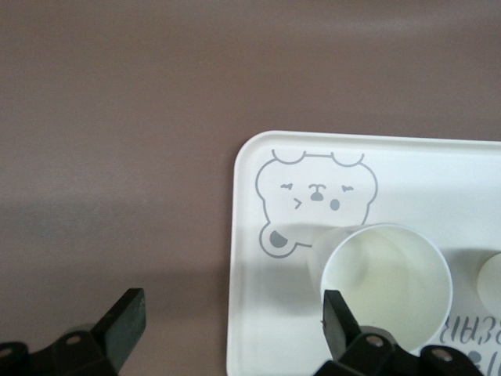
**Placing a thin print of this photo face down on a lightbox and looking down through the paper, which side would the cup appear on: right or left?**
left

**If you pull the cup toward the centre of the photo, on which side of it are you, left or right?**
left

